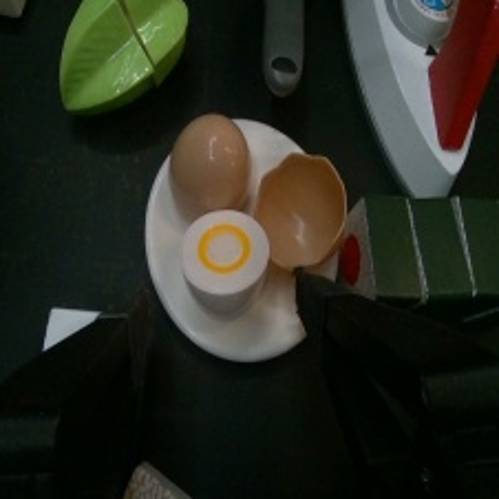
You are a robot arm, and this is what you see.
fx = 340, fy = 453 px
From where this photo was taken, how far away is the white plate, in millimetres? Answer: 164 mm
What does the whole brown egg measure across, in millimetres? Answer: 37 mm
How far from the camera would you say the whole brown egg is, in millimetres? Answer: 160 mm
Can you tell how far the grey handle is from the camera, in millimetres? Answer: 175 mm
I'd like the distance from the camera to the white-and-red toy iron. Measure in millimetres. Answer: 204 mm
